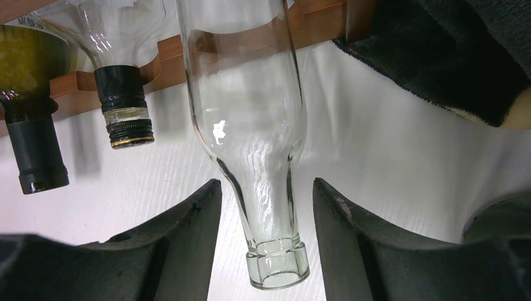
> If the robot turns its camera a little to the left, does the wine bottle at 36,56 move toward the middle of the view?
Yes
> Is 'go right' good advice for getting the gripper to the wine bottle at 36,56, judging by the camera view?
No
